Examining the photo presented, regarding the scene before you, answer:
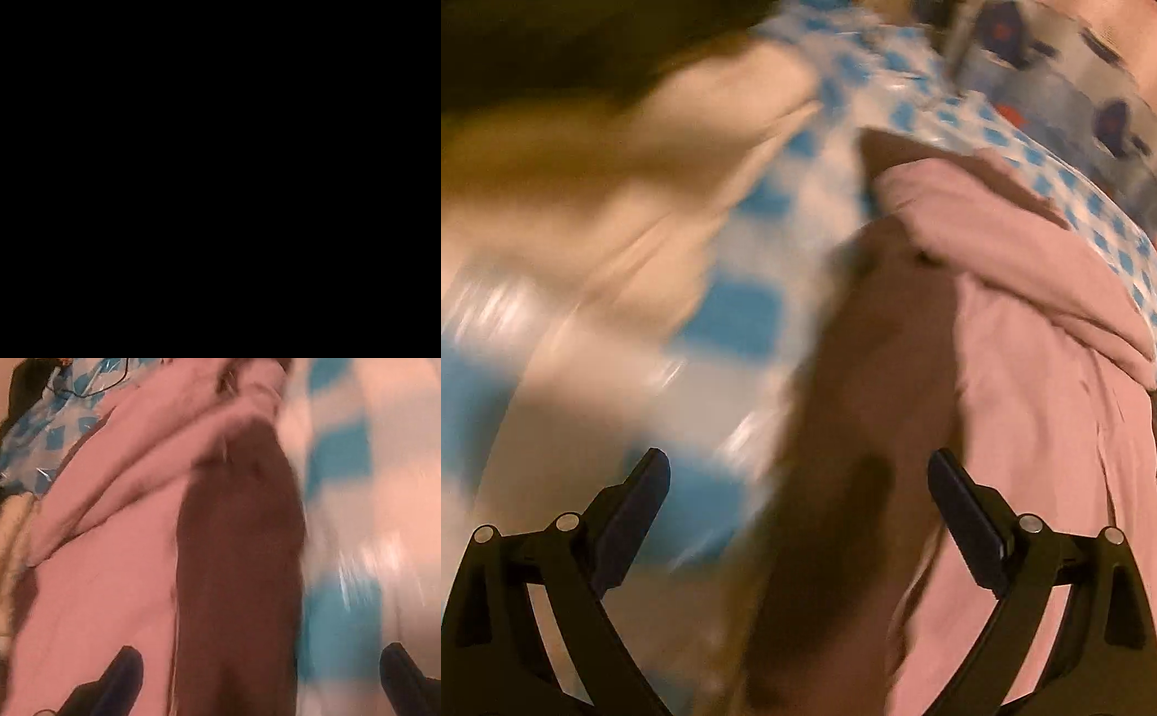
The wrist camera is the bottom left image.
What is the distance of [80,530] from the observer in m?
0.45

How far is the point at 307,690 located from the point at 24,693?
0.44 metres

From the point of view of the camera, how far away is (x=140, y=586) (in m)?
0.26

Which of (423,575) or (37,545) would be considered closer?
(423,575)

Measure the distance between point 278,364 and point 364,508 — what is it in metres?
0.20

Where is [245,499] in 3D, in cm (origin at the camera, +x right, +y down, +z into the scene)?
(1.6, -2.5, 21.9)

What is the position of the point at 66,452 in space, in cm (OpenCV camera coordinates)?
(-36.1, -19.9, 70.5)

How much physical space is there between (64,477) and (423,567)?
456 mm

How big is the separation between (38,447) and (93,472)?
0.48 metres

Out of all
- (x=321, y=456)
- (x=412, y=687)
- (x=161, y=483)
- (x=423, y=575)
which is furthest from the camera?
(x=161, y=483)

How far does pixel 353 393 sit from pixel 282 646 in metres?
0.18

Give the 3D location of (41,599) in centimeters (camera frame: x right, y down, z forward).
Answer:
(-28.5, 9.2, 46.6)

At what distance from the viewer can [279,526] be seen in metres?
0.20

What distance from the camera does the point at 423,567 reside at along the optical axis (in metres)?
0.13

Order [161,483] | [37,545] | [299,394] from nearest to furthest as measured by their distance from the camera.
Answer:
1. [299,394]
2. [161,483]
3. [37,545]

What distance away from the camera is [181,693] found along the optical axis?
0.18 m

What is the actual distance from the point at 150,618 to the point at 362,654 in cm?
16.2

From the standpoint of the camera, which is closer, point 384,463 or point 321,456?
point 384,463

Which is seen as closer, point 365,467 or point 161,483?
point 365,467

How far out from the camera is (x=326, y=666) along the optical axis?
15.0 centimetres

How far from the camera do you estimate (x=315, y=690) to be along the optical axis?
0.15 meters

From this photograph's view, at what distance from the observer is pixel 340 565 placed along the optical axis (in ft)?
0.56

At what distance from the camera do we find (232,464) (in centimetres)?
23.9
